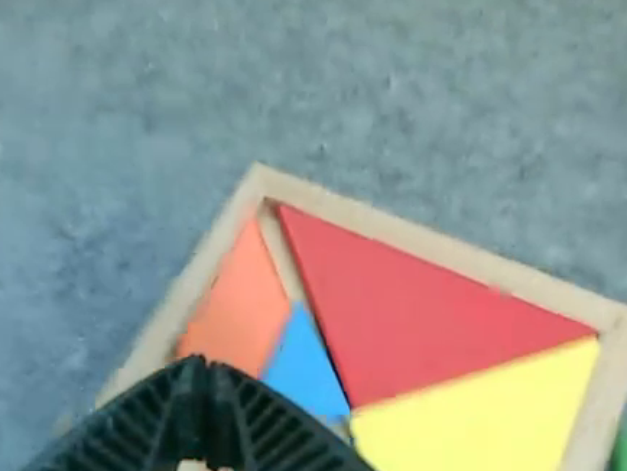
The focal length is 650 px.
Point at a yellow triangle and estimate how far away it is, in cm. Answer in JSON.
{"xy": [470, 448], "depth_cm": 16.2}
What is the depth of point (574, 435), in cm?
16.1
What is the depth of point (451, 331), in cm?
17.5
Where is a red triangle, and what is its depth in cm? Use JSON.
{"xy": [405, 324], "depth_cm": 17.7}
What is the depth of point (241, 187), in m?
0.20
